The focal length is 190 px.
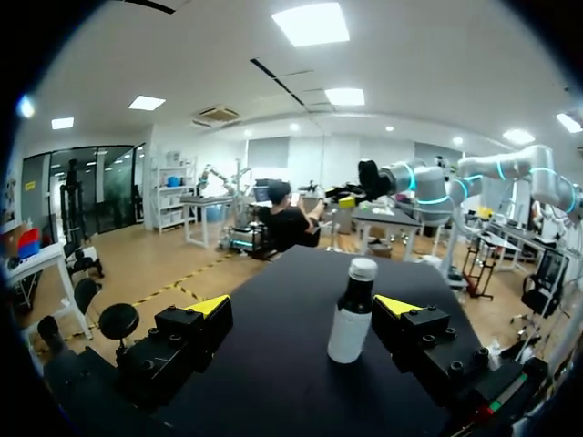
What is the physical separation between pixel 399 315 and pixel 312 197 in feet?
13.044

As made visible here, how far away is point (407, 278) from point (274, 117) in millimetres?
4166

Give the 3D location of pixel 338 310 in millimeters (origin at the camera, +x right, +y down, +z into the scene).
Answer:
(61, 130, 267)

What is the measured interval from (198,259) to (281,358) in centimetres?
260.4

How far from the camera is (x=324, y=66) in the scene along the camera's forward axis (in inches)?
69.80

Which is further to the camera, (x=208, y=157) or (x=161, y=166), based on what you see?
(x=208, y=157)

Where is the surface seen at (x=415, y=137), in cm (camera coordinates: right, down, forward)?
(274.4, -205.0, 355.6)

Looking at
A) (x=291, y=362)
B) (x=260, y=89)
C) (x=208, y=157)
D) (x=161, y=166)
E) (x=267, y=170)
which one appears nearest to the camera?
(x=291, y=362)

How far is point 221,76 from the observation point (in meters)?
1.907

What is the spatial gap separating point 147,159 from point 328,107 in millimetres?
4190

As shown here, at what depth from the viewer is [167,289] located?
1.636 meters

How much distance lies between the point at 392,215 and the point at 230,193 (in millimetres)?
2412

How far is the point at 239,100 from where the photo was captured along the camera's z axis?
9.354 ft

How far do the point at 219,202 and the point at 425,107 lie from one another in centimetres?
404.2

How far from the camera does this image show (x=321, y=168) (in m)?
4.781

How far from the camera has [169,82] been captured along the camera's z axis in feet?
5.564

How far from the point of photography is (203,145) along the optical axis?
4428 millimetres

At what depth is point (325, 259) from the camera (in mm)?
777

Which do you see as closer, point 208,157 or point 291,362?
point 291,362

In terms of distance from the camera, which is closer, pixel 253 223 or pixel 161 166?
pixel 253 223

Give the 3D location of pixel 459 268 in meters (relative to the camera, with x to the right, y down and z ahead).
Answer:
(2.734, 0.734, 2.362)

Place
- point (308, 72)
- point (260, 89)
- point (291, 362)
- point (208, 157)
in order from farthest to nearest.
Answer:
1. point (208, 157)
2. point (260, 89)
3. point (308, 72)
4. point (291, 362)

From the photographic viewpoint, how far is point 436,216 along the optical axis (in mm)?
461
